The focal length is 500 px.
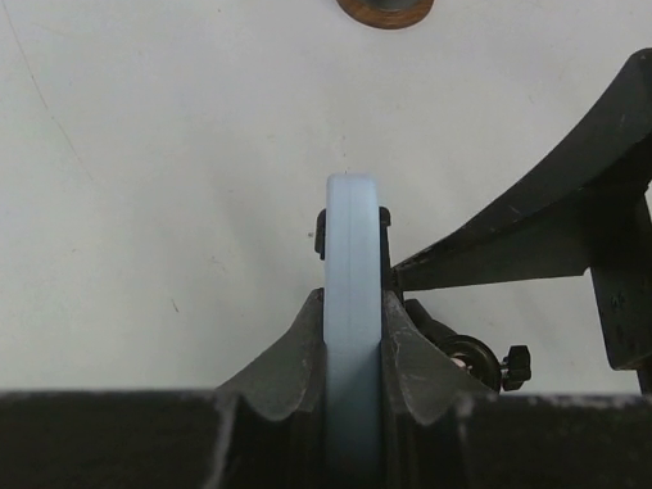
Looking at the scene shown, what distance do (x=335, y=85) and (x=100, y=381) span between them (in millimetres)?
278

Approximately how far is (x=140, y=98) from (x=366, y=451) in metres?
0.37

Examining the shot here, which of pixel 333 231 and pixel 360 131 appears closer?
pixel 333 231

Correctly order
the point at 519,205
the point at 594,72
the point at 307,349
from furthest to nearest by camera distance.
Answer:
the point at 594,72
the point at 519,205
the point at 307,349

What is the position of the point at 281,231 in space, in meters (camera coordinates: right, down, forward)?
(-0.032, -0.009, 0.368)

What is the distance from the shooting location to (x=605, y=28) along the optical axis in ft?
1.48

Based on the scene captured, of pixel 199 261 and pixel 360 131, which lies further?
pixel 360 131

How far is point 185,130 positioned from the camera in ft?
1.28

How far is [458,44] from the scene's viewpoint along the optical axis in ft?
1.43

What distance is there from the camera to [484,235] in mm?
162

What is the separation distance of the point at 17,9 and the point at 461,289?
41.7 cm

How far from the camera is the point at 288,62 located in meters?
0.42

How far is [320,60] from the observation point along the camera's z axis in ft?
1.38

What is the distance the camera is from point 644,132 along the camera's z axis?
0.364ft

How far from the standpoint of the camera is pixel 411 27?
43.7 centimetres

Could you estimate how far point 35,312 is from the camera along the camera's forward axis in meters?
0.34

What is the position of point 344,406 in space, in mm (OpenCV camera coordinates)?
(4, 32, 99)

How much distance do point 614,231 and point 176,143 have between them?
31.7cm

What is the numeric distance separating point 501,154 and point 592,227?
0.26 metres

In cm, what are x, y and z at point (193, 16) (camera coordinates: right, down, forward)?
(-11.2, -19.3, 42.6)

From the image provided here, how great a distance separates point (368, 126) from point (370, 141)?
14mm

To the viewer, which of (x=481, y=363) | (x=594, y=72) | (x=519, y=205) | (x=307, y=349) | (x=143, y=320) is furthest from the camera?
(x=594, y=72)
